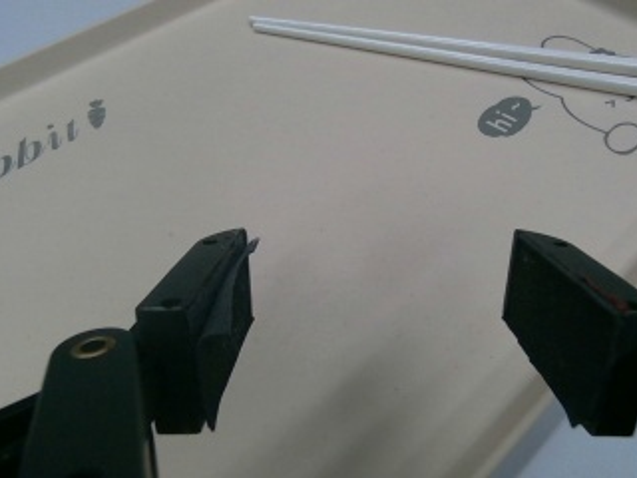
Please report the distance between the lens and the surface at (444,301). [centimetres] Somewhere near 14.9 cm.
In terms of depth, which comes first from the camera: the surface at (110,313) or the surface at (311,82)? The surface at (110,313) is the nearer one.
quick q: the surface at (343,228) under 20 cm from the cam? yes
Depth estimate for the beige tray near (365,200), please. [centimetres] Depth: 17.4 cm.
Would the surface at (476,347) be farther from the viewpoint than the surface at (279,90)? no
